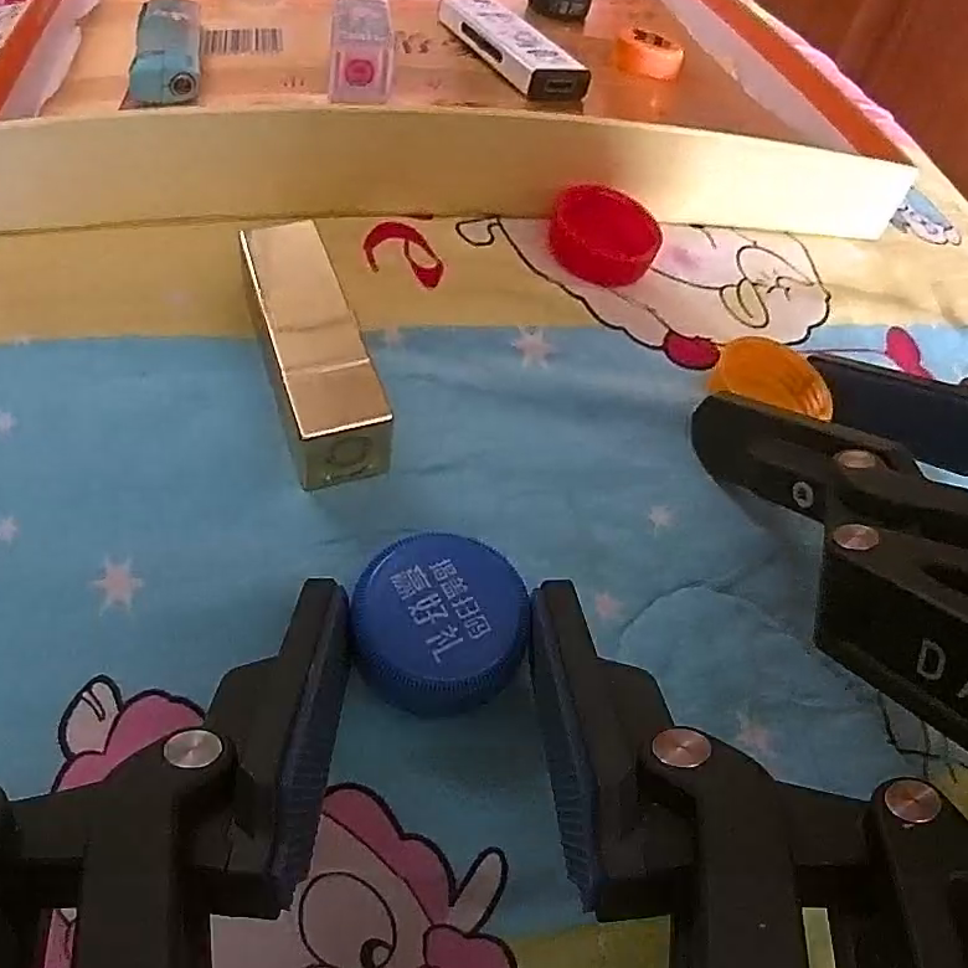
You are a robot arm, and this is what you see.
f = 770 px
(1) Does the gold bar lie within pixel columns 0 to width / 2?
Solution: yes
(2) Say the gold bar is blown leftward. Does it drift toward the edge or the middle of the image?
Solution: the edge
